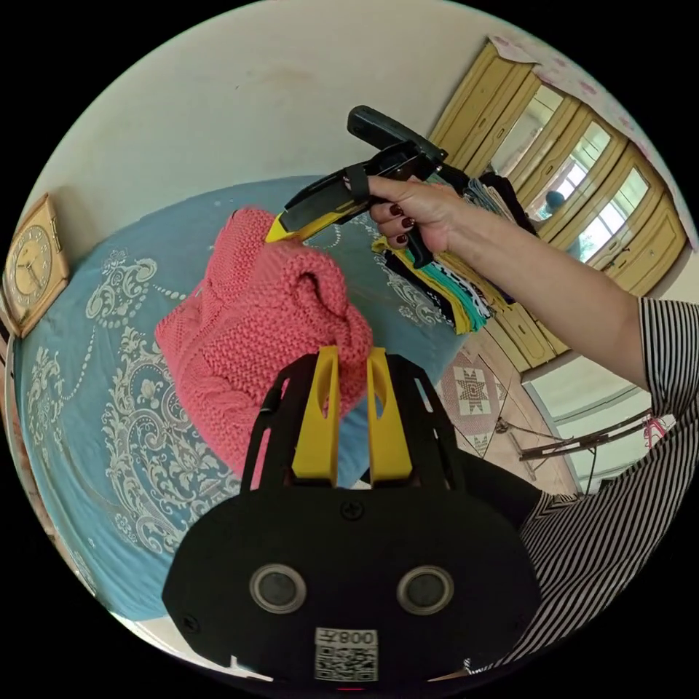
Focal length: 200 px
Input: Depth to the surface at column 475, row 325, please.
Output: 51.5 centimetres
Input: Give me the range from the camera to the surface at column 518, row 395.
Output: 146.1 centimetres
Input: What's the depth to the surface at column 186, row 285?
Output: 36.6 centimetres
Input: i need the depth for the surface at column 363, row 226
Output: 67.0 centimetres
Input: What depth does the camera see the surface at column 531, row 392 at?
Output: 150.7 centimetres
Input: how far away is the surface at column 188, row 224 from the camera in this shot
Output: 43.0 centimetres
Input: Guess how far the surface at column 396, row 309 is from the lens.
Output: 51.8 centimetres
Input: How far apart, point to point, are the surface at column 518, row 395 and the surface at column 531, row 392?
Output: 25.3 centimetres
